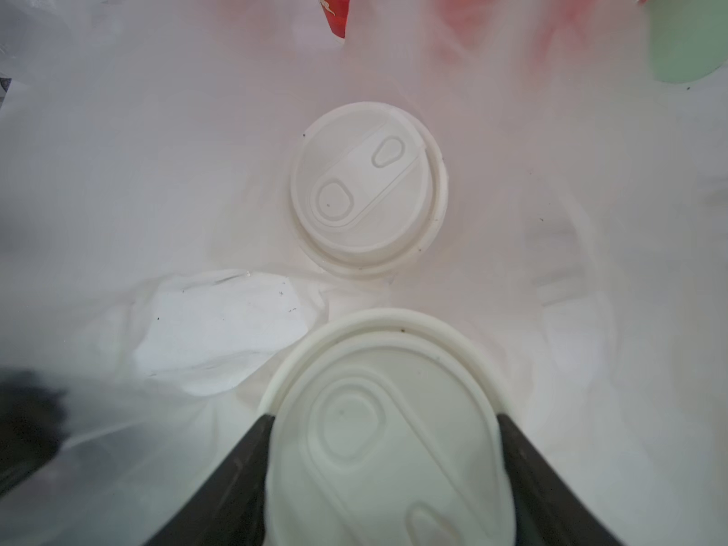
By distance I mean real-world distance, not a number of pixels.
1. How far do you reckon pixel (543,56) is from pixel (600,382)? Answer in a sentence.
Measured point to point, pixel (543,56) and pixel (600,382) are 319 mm apart.
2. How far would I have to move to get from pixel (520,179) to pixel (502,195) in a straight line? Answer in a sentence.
Measured point to point, pixel (520,179) and pixel (502,195) are 25 mm apart.
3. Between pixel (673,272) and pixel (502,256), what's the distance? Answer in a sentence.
Measured in 3D, the distance from pixel (673,272) to pixel (502,256) is 158 mm.
